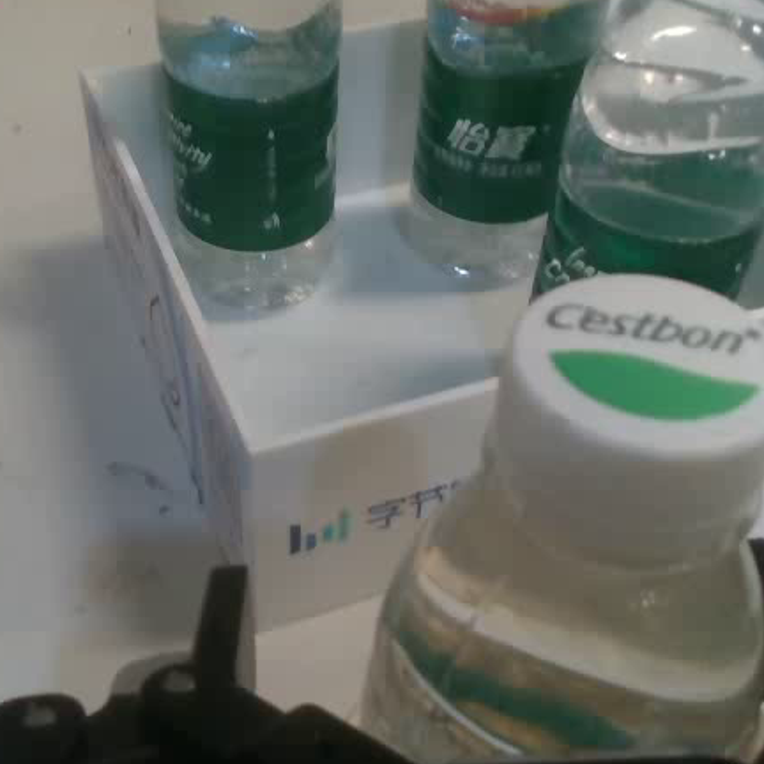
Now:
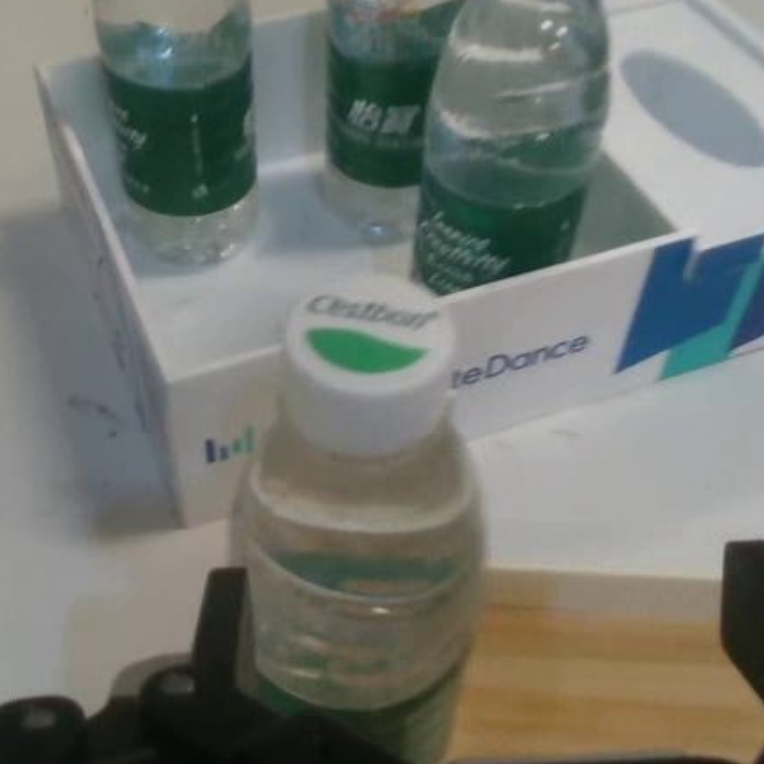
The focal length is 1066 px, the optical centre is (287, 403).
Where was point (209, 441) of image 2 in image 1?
[295, 525]
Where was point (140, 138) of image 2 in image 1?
[204, 158]
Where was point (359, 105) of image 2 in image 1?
[463, 125]
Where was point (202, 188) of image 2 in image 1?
[274, 218]
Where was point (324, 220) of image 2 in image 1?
[405, 261]
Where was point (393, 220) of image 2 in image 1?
[488, 262]
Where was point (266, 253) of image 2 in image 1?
[342, 298]
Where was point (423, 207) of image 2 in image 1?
[553, 243]
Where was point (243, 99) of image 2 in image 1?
[327, 116]
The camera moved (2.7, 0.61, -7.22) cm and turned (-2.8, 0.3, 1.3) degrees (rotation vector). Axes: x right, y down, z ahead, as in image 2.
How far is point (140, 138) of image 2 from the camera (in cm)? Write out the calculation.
Same point in image 1: (204, 158)
Lens distortion: small
Corrected for the turn = (204, 158) rotated by (2.8, -0.3, -1.3) degrees = (191, 104)
Parallax in x = 191 − 140 = 51 px
Pixels from centre = 191 − 287 = -96 px
Depth = (focal length × move right − pixels from centre × move ahead) ÷ parallax = (1066 × 2.7 − (-96) × (-7.22)) ÷ 51 = (2878.2 − 693.12) ÷ 51 = 2185.08 ÷ 51 = 42.8 cm
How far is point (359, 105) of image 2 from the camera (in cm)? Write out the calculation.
Same point in image 1: (463, 125)
Lens distortion: small
Corrected for the turn = (463, 125) rotated by (2.8, -0.3, -1.3) degrees = (453, 65)
Parallax in x = 453 − 359 = 94 px
Pixels from centre = 453 − 287 = 166 px
Depth = (focal length × move right − pixels from centre × move ahead) ÷ parallax = (1066 × 2.7 − 166 × (-7.22)) ÷ 94 = (2878.2 − (-1198.52)) ÷ 94 = 4076.72 ÷ 94 = 43.4 cm
